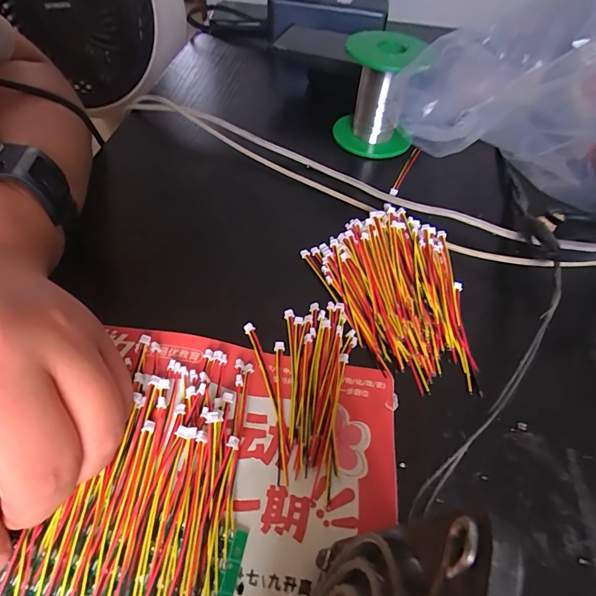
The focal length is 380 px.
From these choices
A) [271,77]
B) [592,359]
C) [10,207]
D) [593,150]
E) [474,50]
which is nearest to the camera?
[10,207]

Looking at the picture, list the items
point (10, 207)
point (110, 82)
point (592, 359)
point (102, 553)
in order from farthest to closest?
point (110, 82), point (592, 359), point (10, 207), point (102, 553)

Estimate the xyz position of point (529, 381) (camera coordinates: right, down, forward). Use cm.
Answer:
(12.5, 4.5, 20.6)

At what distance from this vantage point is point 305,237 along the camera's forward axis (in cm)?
28.9

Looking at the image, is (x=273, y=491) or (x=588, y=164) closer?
(x=273, y=491)

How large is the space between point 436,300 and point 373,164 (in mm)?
155

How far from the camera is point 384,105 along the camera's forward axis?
0.295 meters

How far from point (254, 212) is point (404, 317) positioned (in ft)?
0.480

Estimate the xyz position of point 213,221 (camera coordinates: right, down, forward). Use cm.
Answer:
(-6.7, -6.1, 30.4)

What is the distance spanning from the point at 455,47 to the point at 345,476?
0.912 feet

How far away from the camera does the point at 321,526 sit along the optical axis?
154 mm

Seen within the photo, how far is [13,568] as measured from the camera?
14.0 cm

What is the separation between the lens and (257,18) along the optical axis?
407 millimetres

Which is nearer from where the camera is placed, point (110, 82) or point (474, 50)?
point (474, 50)

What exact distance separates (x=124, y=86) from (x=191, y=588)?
0.546m

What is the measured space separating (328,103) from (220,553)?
34.7 cm

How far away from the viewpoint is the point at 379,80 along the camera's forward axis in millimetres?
273

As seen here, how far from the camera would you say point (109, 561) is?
0.144 meters

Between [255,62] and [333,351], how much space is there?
0.377m

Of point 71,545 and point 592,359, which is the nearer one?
point 71,545

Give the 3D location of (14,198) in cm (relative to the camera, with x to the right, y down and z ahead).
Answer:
(-14.0, -4.9, 18.8)

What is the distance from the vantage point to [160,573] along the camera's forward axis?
143 mm

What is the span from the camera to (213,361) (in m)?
0.193
